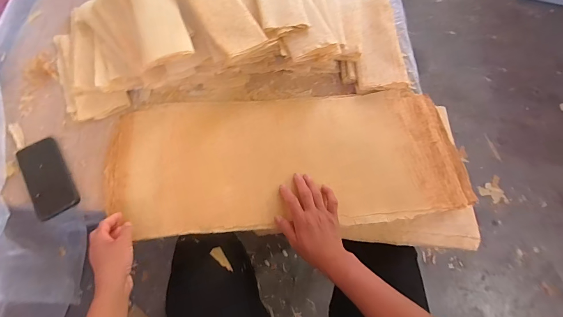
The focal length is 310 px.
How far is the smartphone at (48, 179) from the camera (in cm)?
61.3
